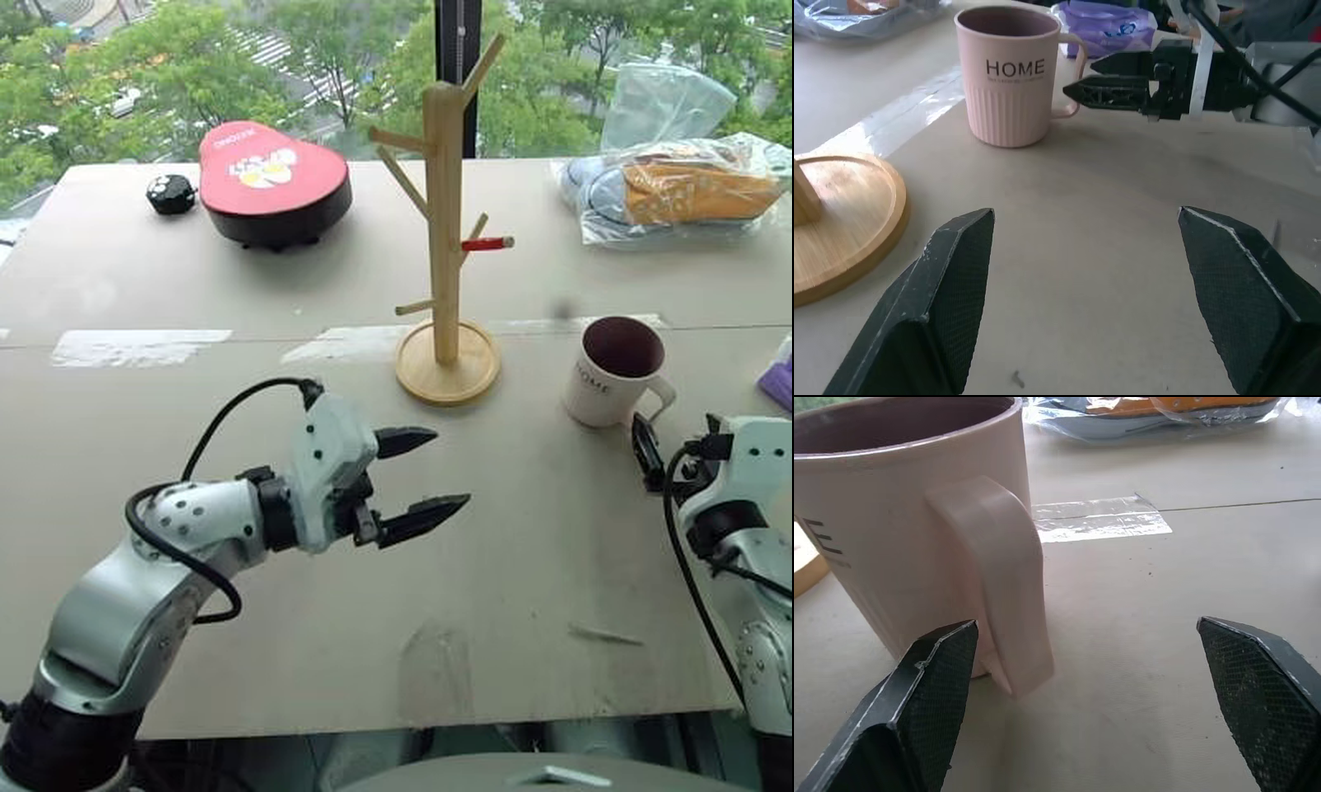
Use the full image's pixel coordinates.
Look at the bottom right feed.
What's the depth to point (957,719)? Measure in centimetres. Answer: roughly 8.1 centimetres
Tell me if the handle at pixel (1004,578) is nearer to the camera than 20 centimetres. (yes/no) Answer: yes
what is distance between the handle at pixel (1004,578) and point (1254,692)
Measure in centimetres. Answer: roughly 6.6 centimetres
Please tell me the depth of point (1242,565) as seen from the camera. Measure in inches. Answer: roughly 7.5 inches
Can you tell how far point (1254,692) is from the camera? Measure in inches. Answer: roughly 2.8 inches
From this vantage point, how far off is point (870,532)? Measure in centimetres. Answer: roughly 8.9 centimetres
